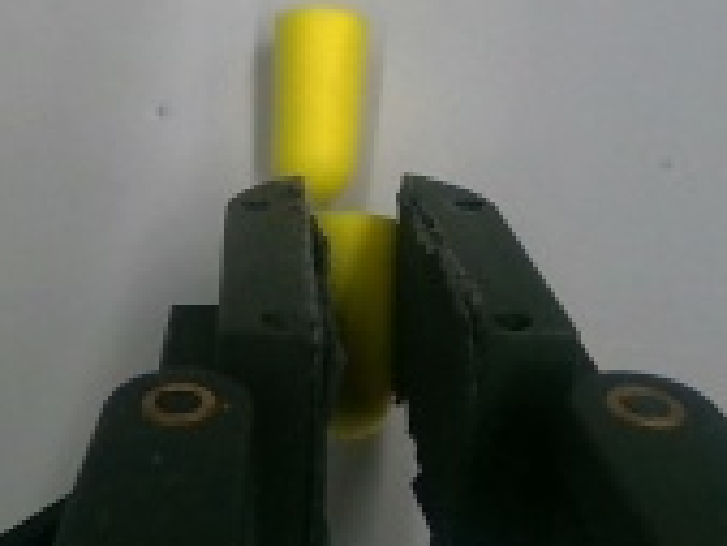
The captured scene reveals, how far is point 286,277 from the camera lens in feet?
0.261

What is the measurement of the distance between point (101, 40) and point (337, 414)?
0.065 meters

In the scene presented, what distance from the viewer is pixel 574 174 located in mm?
132

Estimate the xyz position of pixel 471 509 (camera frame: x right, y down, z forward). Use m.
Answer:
(0.008, 0.019, 0.077)

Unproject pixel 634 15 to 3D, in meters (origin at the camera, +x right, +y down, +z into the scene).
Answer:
(0.039, -0.037, 0.137)

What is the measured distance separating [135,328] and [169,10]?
45mm

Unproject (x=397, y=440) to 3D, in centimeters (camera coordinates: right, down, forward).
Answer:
(0.4, 2.1, 12.1)

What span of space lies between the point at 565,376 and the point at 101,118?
0.256 ft

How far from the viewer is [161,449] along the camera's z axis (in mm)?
64

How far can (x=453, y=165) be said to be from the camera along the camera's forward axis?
130mm

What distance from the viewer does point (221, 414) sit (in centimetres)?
6.8

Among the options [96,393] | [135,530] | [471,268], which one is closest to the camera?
[135,530]

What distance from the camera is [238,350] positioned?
73 mm

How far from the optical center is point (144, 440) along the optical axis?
0.210 ft

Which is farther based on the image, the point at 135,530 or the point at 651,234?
the point at 651,234

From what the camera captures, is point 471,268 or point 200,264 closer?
point 471,268

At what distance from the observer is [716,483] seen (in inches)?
2.52

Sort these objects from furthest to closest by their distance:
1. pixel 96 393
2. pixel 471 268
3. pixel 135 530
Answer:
pixel 96 393
pixel 471 268
pixel 135 530

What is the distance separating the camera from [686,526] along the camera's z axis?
6.0cm

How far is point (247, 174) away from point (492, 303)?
0.059 metres

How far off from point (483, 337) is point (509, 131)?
2.56 inches

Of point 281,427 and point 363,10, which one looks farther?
point 363,10
